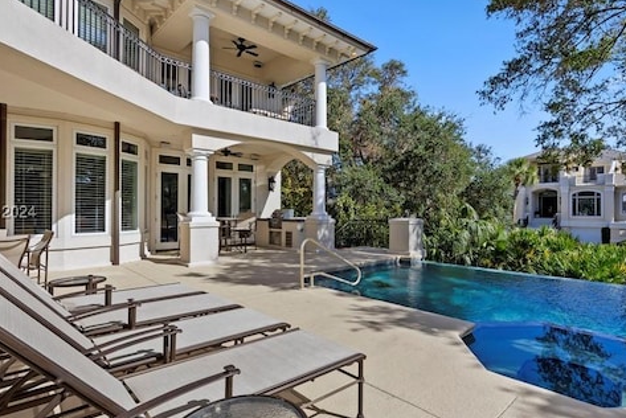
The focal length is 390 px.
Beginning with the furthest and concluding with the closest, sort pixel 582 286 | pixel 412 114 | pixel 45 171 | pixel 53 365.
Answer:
pixel 412 114 → pixel 45 171 → pixel 582 286 → pixel 53 365

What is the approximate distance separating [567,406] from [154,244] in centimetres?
1247

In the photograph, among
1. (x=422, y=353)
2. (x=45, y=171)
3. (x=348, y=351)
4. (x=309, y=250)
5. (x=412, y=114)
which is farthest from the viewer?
(x=412, y=114)

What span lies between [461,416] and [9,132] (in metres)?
10.5

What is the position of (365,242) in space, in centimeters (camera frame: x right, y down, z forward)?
(216, 135, 1513)

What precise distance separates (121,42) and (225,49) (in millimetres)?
4822

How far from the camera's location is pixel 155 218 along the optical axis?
13.1 meters

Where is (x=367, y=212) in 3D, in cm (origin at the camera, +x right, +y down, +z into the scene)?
(223, 15, 1526)

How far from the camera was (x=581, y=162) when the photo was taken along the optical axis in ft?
33.3

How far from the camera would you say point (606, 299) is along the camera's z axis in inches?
274

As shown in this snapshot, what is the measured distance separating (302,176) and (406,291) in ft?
44.2

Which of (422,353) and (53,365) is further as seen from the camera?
(422,353)

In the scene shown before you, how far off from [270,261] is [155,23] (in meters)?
7.99

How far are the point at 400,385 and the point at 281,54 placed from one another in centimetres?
1338

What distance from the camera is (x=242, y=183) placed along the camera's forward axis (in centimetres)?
1576

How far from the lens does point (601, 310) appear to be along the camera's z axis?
638cm

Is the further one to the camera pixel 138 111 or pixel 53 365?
pixel 138 111

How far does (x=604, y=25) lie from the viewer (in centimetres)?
929

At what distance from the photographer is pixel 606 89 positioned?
9798 mm

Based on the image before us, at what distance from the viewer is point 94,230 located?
10.3 metres

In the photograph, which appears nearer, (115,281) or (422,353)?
(422,353)

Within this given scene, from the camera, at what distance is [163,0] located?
11158 millimetres

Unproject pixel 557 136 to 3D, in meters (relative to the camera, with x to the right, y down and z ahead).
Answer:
(6.97, -2.05, 10.22)
